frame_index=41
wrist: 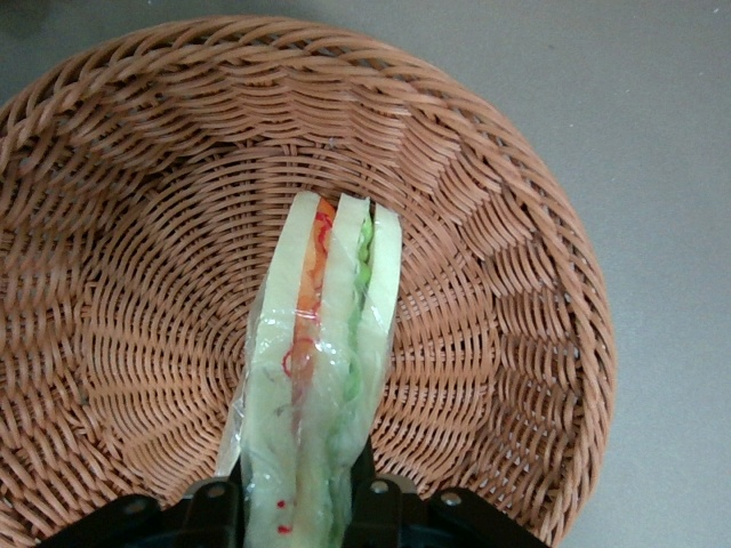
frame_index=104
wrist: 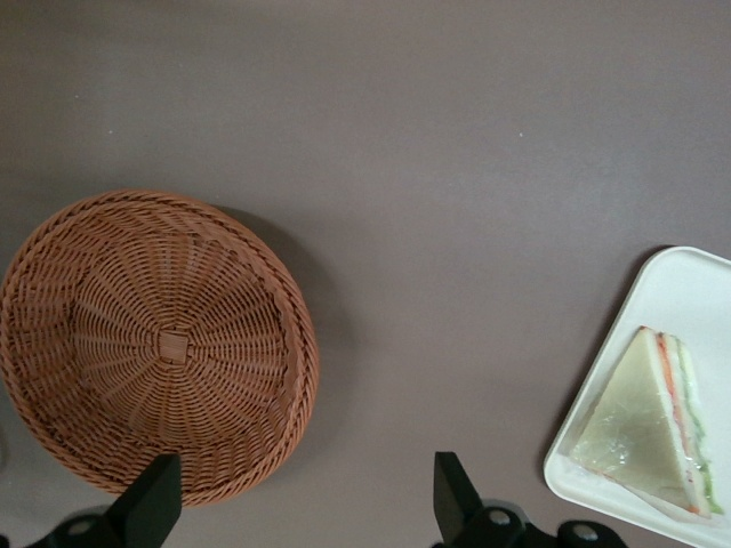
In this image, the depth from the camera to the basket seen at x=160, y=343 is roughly 0.429 metres.
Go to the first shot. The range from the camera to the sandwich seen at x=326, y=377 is 0.139 metres.
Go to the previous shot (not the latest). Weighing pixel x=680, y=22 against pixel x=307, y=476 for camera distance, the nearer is pixel x=307, y=476.
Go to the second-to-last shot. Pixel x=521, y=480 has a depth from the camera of 0.204 metres.
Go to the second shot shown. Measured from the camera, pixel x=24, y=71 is 0.403 metres away.
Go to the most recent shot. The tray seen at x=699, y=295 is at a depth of 0.398 metres.
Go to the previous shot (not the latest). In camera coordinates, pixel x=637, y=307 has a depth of 0.225 metres.
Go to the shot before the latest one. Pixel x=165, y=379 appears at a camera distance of 0.229 metres.
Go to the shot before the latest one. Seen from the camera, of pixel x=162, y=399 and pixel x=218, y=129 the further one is pixel x=162, y=399.
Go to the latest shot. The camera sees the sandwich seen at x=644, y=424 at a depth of 0.371 metres.
